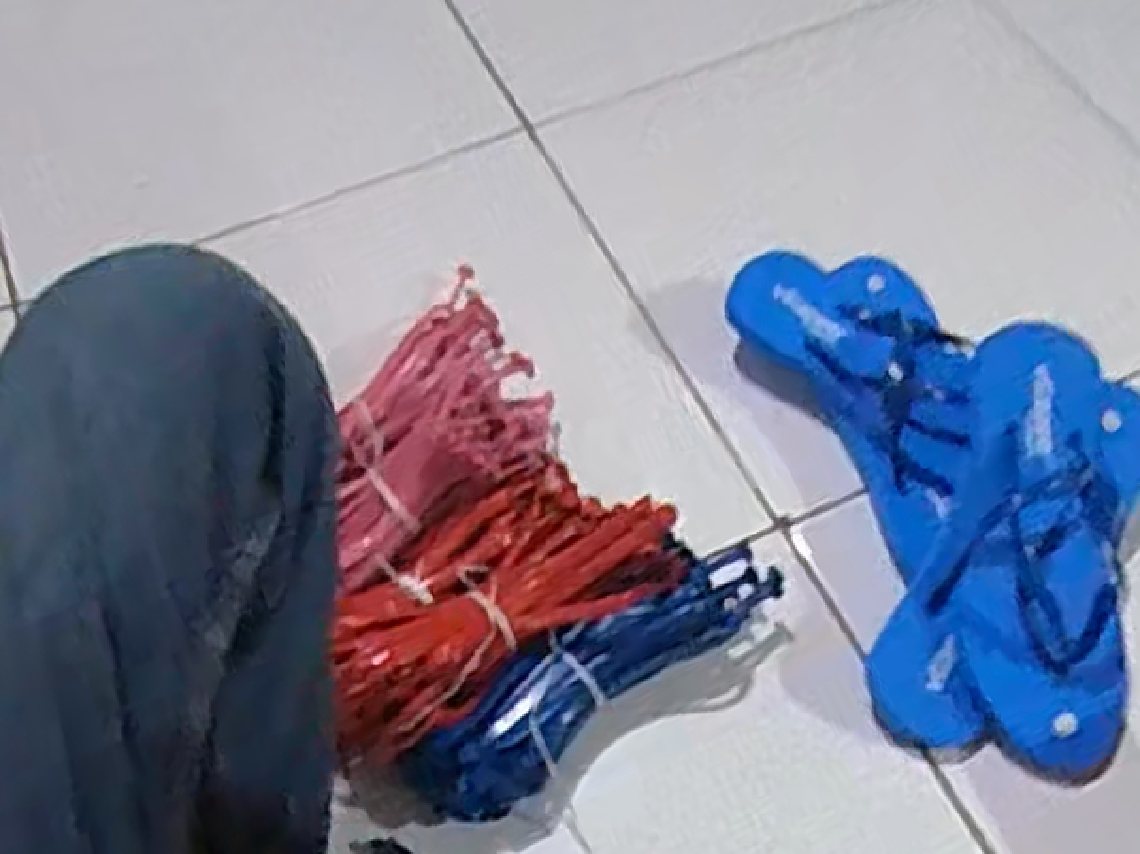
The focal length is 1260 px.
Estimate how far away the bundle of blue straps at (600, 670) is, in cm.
70.1
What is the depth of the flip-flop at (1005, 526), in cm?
72.3
